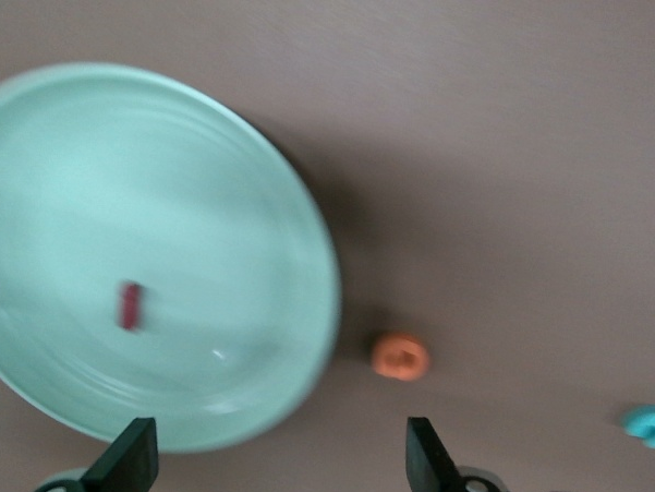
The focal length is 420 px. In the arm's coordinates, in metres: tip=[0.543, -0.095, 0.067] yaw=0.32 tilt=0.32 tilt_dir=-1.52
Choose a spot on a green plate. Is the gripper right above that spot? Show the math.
Green plate: at (106, 175)
Going straight down, the gripper lands at: (298, 347)
Gap right in the picture: about -0.093 m
Gap up in the picture: about 0.084 m
Picture right, in the arm's axes = (cos(yaw), sin(yaw)) = (cos(0.32), sin(0.32)) = (0.949, 0.315)
Picture up, in the arm's axes = (-sin(yaw), cos(yaw)) = (-0.315, 0.949)
Move = gap right * picture right + gap up * picture up = -0.093 * (0.949, 0.315) + 0.084 * (-0.315, 0.949) = (-0.115, 0.050) m
New position = tip + move = (0.543, -0.095) + (-0.115, 0.050) = (0.428, -0.045) m
Distance to move = sqrt((-0.115)^2 + 0.050^2) = 0.125 m
Lined up (within 0.02 m)? 0.125 >= 0.02, so no
